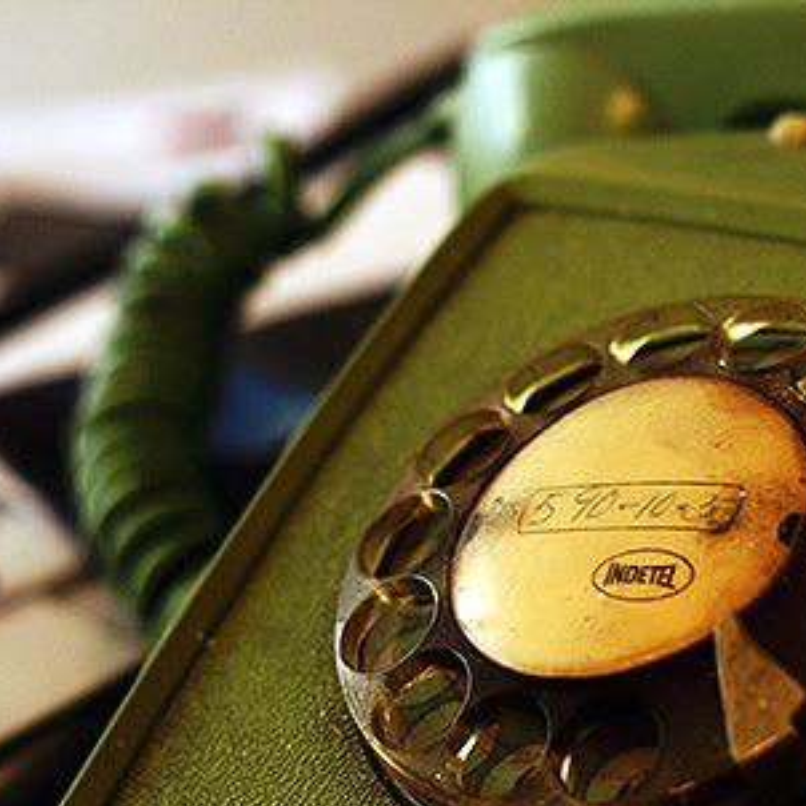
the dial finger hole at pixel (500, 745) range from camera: 14.2 inches.
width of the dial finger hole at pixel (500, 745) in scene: 0.6 inches.
